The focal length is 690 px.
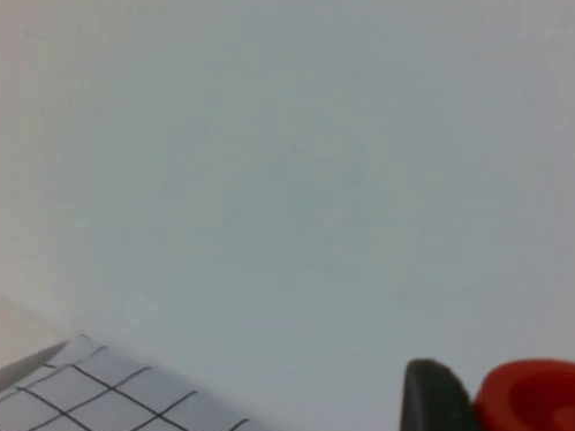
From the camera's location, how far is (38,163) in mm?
504

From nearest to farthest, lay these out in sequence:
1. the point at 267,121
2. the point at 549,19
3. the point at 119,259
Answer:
the point at 549,19
the point at 267,121
the point at 119,259

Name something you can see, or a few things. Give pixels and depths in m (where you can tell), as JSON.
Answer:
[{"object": "test tube", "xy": [565, 429]}, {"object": "white wall", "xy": [237, 105], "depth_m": 0.376}]

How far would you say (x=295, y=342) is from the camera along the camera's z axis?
397 millimetres

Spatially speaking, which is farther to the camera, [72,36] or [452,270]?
[72,36]

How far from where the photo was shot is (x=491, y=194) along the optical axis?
310 mm

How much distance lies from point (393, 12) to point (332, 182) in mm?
87

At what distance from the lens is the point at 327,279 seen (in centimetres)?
37.1

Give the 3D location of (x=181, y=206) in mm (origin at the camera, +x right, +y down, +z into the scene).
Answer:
(-65, -5, 427)

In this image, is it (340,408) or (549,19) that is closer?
(549,19)

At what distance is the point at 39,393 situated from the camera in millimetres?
466

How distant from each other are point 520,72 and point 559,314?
4.09 inches

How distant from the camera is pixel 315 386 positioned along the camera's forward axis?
0.396 metres

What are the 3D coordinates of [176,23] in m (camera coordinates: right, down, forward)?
(-0.062, -0.108, 0.389)

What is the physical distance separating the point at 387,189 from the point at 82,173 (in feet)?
0.782

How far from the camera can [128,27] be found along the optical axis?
41.4 cm

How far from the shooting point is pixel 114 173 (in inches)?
18.03

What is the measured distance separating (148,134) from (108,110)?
0.122ft
